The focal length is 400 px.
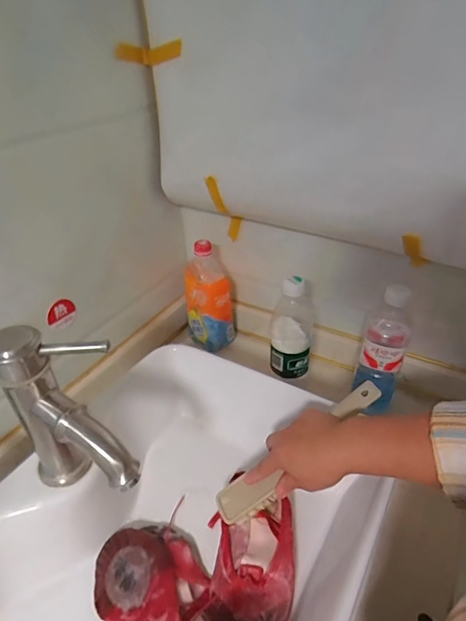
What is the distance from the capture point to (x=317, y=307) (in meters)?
0.72

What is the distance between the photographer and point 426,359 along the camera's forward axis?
65.0 cm

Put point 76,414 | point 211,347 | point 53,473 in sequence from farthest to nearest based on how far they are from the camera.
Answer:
point 211,347 > point 53,473 > point 76,414

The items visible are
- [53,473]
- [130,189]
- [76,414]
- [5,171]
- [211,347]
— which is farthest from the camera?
[211,347]

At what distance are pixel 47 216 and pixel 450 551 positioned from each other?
2.420 feet

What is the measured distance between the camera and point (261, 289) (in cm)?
75.9

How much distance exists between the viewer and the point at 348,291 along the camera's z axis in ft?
2.23

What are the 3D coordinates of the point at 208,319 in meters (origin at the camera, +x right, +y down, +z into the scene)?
(-0.045, 0.016, 0.730)

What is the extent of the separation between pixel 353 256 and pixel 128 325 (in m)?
0.45

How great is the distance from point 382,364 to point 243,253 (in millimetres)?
320

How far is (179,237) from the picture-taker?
0.78 metres

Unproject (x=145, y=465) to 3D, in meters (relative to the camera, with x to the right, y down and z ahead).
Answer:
(-0.121, 0.215, 0.549)

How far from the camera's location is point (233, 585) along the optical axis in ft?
1.37

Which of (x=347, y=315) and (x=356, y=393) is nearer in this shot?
(x=356, y=393)

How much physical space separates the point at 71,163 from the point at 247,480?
531mm

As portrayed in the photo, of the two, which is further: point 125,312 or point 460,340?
point 125,312

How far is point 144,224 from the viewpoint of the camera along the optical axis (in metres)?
0.73

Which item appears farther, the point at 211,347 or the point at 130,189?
the point at 211,347

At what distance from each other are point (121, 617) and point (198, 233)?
23.21 inches

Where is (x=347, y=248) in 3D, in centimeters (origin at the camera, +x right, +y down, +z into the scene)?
(18.1, -9.8, 62.8)

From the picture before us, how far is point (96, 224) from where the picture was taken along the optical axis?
2.278ft

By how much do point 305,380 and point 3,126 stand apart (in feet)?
2.00

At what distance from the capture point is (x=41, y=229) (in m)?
0.66
